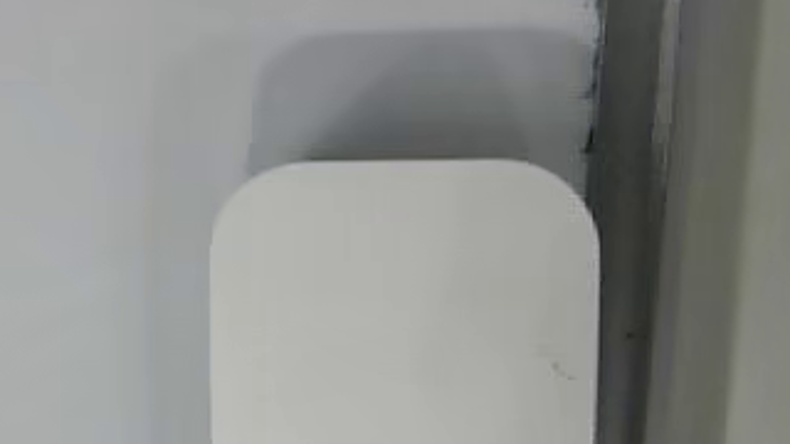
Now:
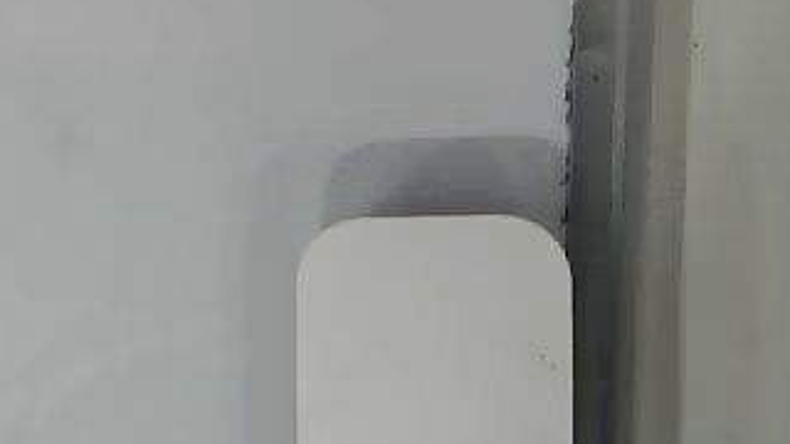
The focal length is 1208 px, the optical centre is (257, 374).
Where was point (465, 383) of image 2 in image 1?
[447, 400]
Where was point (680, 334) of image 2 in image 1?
[736, 301]
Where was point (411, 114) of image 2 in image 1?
out of view
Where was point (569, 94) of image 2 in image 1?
out of view
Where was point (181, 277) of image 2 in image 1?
[59, 226]
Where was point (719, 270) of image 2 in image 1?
out of view
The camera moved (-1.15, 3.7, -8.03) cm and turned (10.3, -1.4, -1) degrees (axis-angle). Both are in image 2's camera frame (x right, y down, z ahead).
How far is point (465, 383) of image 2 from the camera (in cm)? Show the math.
In image 1: (447, 400)
Lens distortion: small
Corrected for the turn = (447, 400) rotated by (-10.3, 1.4, 1) degrees = (479, 625)
Shift in y = 625 - 383 = 242 px
Pixels from centre = 625 - 374 = 251 px
Depth = (focal length * move down - pixels from centre * move ahead) / shift = (1208 * 3.7 - 251 * (-8.03)) / 242 = (4469.6 - (-2015.53)) / 242 = 6485.13 / 242 = 26.8 cm
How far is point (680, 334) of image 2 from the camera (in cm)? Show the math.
In image 1: (736, 301)
Lens distortion: small
Corrected for the turn = (736, 301) rotated by (-10.3, 1.4, 1) degrees = (773, 528)
Shift in y = 528 - 334 = 194 px
Pixels from centre = 528 - 374 = 154 px
Depth = (focal length * move down - pixels from centre * move ahead) / shift = (1208 * 3.7 - 154 * (-8.03)) / 194 = (4469.6 - (-1236.62)) / 194 = 5706.22 / 194 = 29.4 cm
